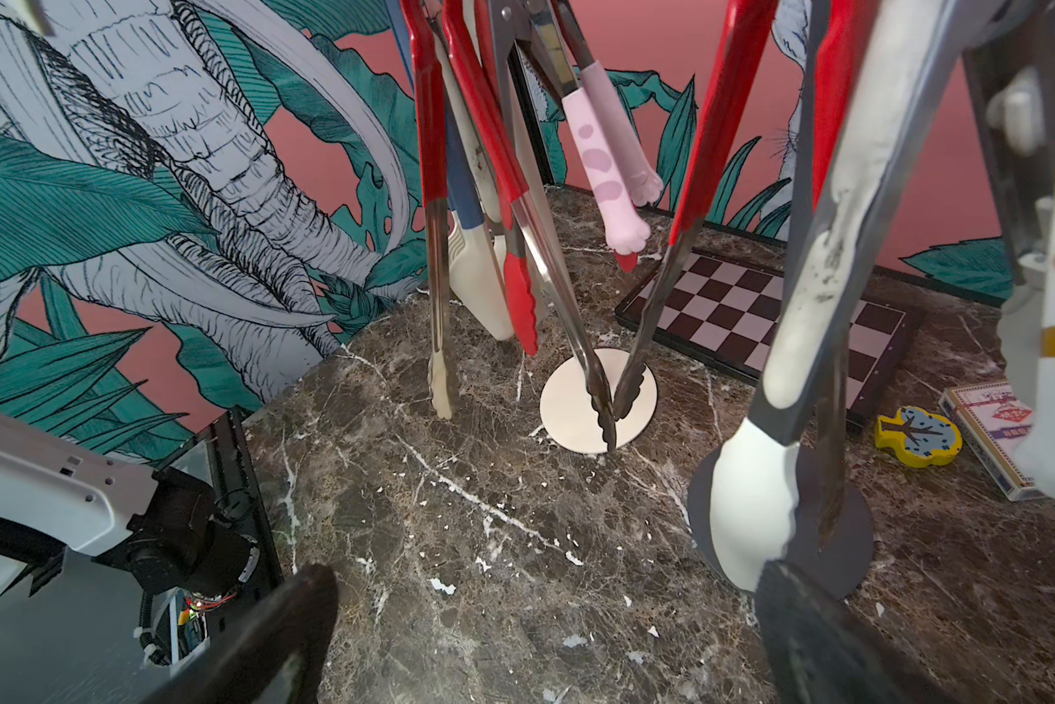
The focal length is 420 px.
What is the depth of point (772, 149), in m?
0.546
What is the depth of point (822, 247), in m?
0.114
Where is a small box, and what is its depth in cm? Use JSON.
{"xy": [984, 408], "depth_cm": 35.4}
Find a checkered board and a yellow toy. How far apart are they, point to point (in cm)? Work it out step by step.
Checkered board: at (717, 323), depth ≈ 48.6 cm
Yellow toy: at (922, 437), depth ≈ 35.8 cm
Gap in the image plane ≈ 15.4 cm
Depth gap = 48.6 - 35.8 = 12.8 cm
Total distance = sqrt(gap in the image plane^2 + depth gap^2) = sqrt(15.4^2 + 12.8^2) = 20.0 cm
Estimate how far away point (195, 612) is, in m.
0.472
